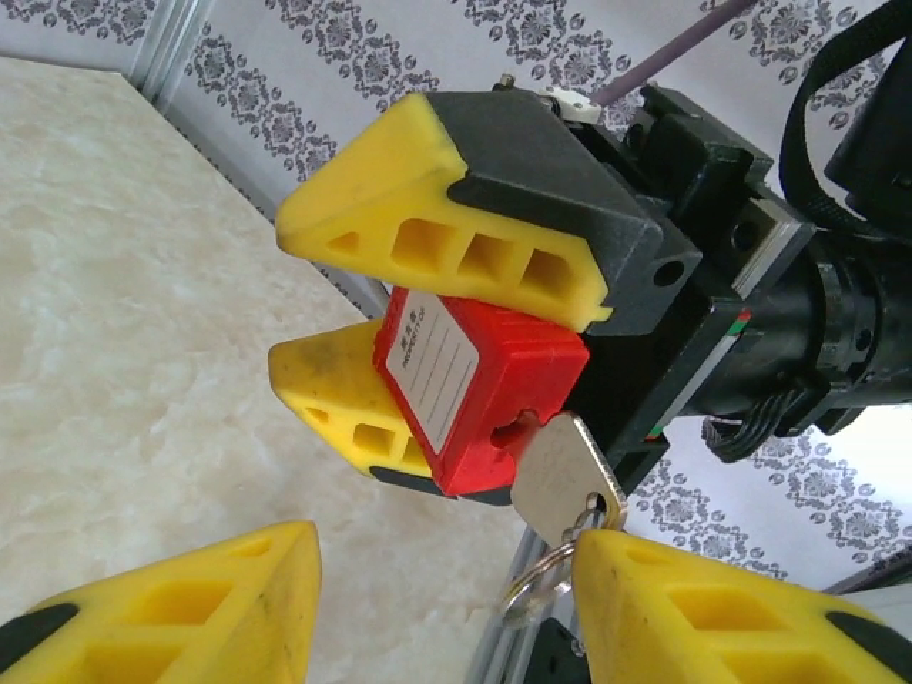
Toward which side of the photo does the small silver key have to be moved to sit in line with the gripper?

left

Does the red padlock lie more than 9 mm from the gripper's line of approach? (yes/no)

Yes

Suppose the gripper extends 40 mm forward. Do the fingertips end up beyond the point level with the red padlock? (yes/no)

Yes

